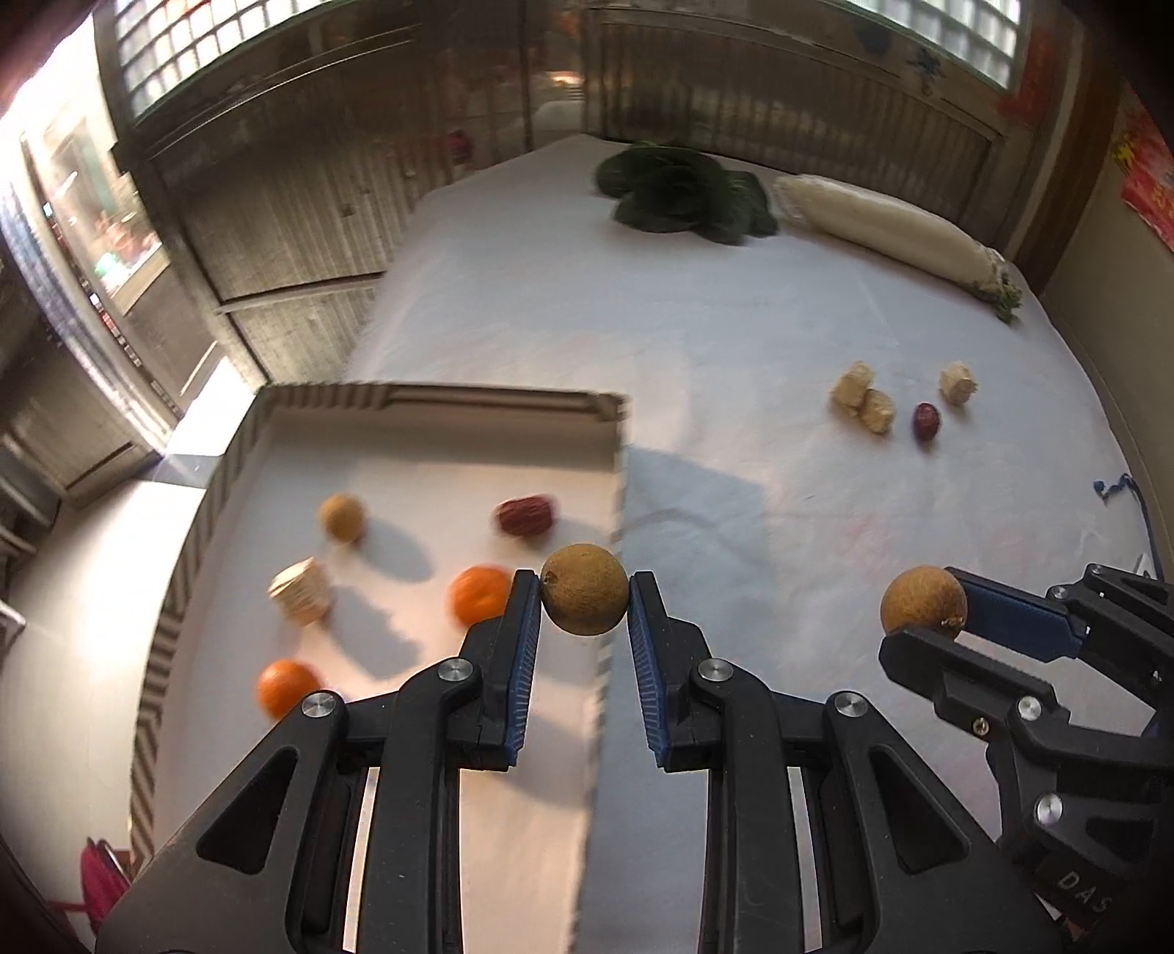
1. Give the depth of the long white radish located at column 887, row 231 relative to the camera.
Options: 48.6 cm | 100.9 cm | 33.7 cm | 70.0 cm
33.7 cm
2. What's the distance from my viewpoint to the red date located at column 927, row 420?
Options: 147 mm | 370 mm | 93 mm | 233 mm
233 mm
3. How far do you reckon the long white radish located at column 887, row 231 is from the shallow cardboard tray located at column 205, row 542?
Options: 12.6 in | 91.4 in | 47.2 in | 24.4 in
24.4 in
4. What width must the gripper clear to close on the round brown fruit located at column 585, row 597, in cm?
2.3 cm
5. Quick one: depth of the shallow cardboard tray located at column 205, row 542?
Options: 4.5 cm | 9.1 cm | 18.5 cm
18.5 cm
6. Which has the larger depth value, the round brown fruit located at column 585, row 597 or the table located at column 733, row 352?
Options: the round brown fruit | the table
the table
